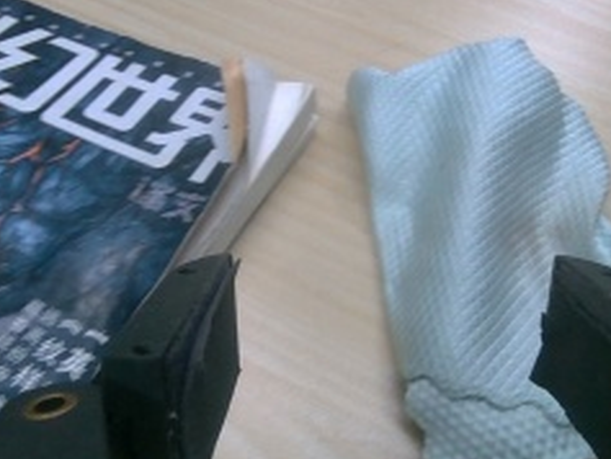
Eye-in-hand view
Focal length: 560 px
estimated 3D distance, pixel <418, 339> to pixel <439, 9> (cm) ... 17.9
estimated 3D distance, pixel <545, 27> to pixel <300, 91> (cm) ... 13.3
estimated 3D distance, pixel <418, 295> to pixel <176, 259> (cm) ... 7.4
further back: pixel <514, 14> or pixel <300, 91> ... pixel <514, 14>
